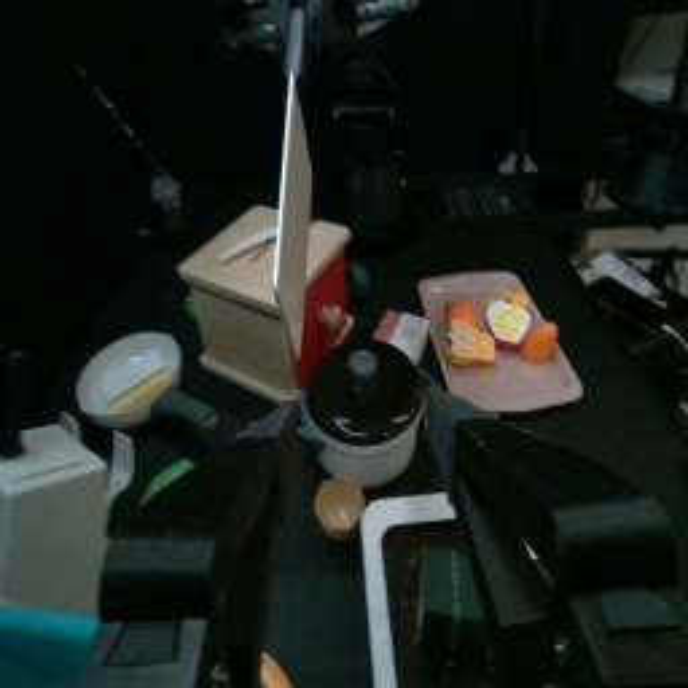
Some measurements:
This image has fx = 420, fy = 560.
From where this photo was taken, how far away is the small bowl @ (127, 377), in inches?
19.7 inches.

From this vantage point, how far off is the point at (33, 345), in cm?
53.6 centimeters.

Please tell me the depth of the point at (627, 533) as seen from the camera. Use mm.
72 millimeters.

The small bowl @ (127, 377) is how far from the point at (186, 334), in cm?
9.7 centimeters.

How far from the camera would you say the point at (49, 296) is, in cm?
56.5 centimeters.

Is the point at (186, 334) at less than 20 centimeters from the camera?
No.

